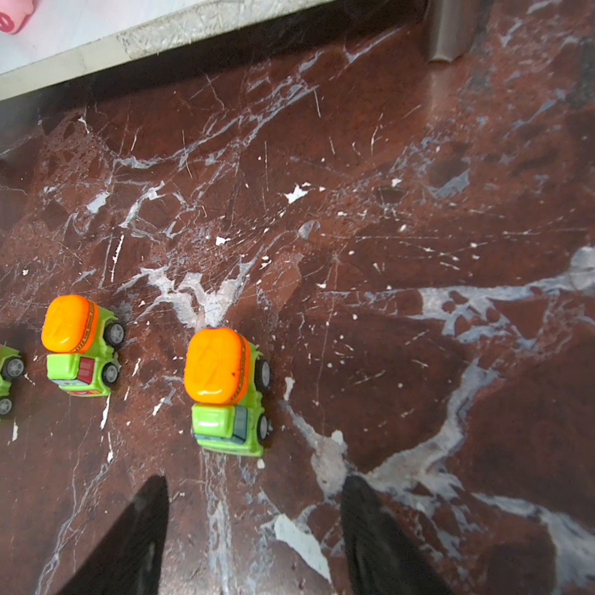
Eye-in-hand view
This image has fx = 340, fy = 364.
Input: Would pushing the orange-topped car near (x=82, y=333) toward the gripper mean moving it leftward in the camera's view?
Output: no
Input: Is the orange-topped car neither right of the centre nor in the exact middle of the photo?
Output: yes
